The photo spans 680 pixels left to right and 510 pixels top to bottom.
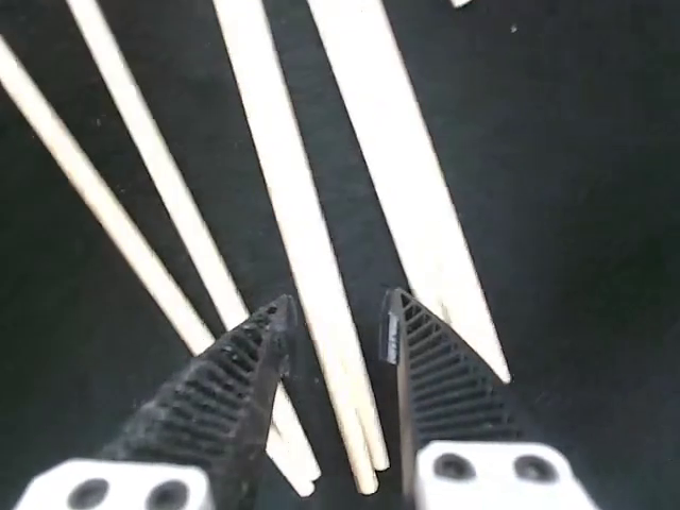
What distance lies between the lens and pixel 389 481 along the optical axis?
152 mm

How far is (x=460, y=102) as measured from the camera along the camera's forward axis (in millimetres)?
139

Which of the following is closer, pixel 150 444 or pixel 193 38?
pixel 150 444

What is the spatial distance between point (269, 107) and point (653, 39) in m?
0.115

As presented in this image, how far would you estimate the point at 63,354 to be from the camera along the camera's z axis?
0.138 m

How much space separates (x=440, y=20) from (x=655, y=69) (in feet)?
0.219

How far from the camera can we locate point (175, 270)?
138 millimetres

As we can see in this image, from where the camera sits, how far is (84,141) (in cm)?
13.1

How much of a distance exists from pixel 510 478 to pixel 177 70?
12.2cm

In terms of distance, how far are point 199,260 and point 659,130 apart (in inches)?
5.60

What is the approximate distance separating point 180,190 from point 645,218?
140 mm

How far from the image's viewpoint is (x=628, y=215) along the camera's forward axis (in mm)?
149

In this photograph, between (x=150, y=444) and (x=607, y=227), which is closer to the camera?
(x=150, y=444)

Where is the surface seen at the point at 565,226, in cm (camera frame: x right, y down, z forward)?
(7.0, -0.6, 14.7)

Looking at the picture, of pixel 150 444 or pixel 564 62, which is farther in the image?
pixel 564 62

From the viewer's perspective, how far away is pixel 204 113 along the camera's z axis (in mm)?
133

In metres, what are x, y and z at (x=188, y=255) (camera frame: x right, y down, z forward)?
(-0.041, 0.002, 0.137)

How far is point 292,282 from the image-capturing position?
141 millimetres

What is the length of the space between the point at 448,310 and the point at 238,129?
82mm

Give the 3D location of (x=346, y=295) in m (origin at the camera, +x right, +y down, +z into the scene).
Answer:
(0.004, 0.014, 0.143)

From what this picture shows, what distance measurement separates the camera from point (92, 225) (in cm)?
13.4
